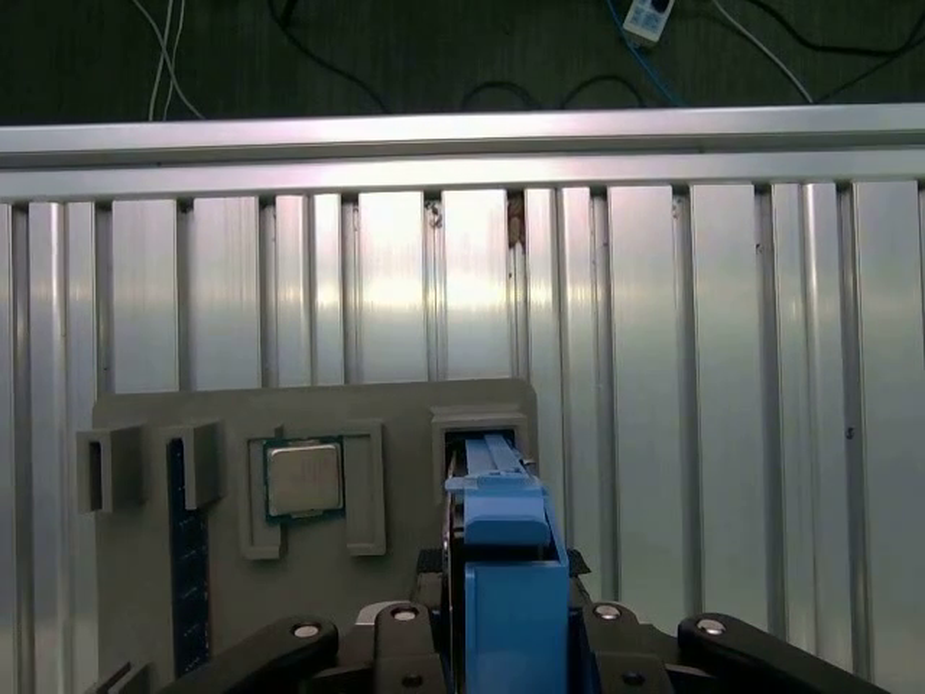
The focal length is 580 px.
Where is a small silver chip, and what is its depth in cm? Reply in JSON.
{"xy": [304, 470], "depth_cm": 25.5}
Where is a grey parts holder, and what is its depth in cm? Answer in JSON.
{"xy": [333, 563], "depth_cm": 26.3}
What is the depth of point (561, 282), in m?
0.28
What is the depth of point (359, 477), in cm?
25.8
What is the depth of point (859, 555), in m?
0.28
